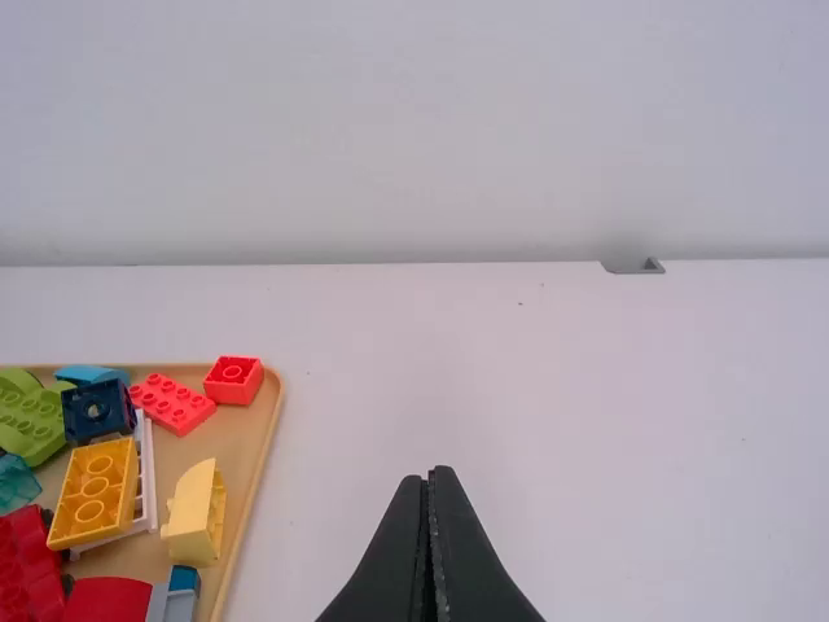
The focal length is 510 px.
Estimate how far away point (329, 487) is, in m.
0.32
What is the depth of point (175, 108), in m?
0.50
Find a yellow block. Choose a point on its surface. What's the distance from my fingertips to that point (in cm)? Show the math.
Where the fingertips would meet: at (428, 499), depth: about 9.5 cm
Yellow block: at (196, 517), depth: about 26.0 cm
Forward = object depth - fingertip depth = 26.0 - 9.5 = 16.5 cm
Right of the fingertips: about -11.9 cm
Down from the fingertips: about 7.0 cm
Straight-line distance = sqrt(forward^2 + right^2 + down^2) = sqrt(16.5^2 + (-11.9)^2 + 7.0^2) = 21.5 cm
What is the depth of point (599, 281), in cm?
53.5
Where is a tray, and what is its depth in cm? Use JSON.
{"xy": [248, 454], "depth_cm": 33.2}
